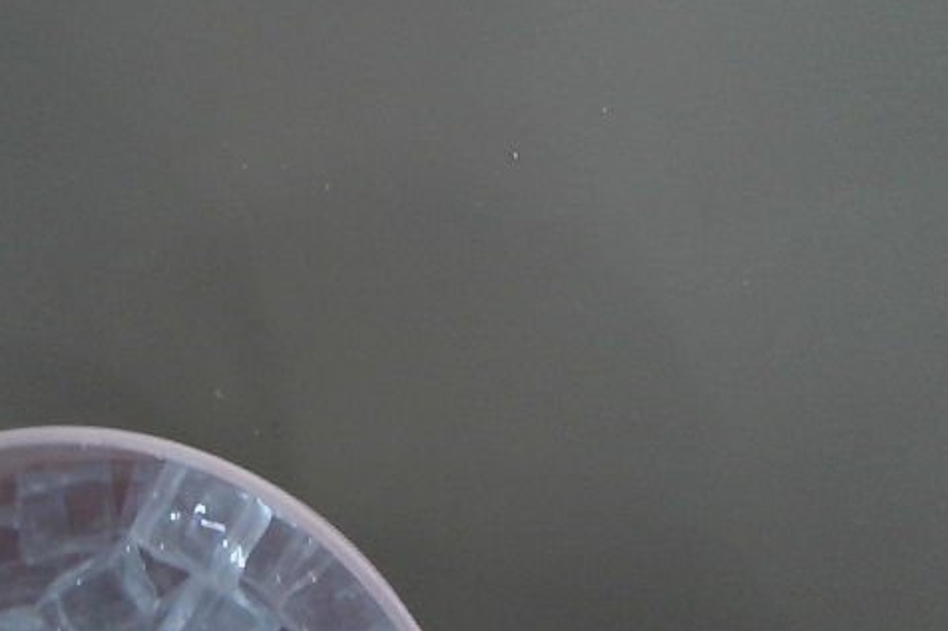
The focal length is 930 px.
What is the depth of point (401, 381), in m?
0.30
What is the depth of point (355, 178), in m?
0.31
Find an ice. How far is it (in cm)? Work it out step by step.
Position in the image: (64, 504)
Endpoints: (63, 469), (68, 559)
Apparent span = √((68 - 63)² + (559 - 469)²) = 90 px
Actual span ≈ 2.5 cm
Depth = focal length · actual span / apparent span = 930 · 2.5 / 90 = 25.8 cm
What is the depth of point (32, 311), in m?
0.32
